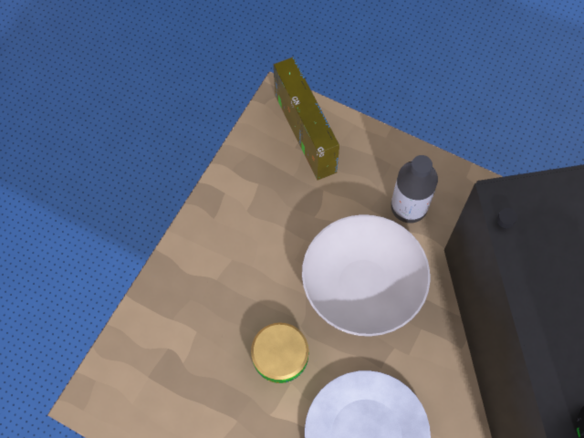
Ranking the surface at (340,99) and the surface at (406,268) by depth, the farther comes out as the surface at (340,99).
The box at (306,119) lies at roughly 1.23 metres from the camera.
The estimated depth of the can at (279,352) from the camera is 1.15 metres.
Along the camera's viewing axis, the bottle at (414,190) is 1.16 metres out.
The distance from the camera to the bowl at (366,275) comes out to 1.22 metres.
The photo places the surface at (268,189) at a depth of 1.29 metres.
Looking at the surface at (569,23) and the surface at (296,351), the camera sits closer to the surface at (296,351).
